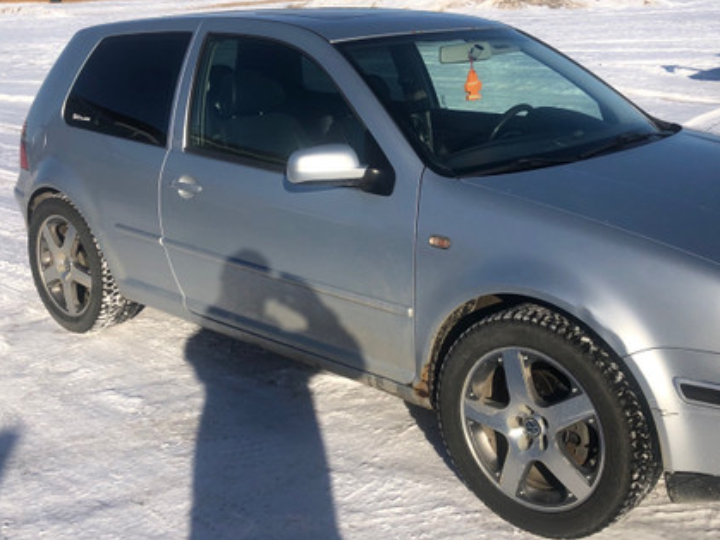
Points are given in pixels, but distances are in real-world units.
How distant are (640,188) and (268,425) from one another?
187 cm

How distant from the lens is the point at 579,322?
9.67 feet

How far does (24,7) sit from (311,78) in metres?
44.0

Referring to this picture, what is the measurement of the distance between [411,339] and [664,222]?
102 cm

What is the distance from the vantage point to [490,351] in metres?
3.16

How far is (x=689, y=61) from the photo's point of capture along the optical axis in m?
14.8

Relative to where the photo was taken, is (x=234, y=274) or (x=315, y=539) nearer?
(x=315, y=539)

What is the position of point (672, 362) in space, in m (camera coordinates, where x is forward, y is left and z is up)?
(2.77, -0.93, -0.27)

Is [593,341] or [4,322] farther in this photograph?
[4,322]

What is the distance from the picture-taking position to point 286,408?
424 centimetres

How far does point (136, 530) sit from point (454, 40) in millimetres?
2507

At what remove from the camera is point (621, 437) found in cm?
287

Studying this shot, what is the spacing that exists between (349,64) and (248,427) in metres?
1.60

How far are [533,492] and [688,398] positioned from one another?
70 cm

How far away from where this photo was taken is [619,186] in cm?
327

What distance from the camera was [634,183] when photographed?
331cm

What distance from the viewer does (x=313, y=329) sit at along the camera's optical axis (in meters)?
3.85

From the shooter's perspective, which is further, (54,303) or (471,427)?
(54,303)

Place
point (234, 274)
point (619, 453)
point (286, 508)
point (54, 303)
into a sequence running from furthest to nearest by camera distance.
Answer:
point (54, 303), point (234, 274), point (286, 508), point (619, 453)

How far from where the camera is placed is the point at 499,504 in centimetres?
329

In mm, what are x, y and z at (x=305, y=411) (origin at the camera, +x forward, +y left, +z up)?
(4195, 243, -629)

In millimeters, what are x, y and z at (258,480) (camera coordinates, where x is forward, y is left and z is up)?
(3650, 389, -809)

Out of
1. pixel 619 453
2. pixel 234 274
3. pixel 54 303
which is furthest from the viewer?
pixel 54 303
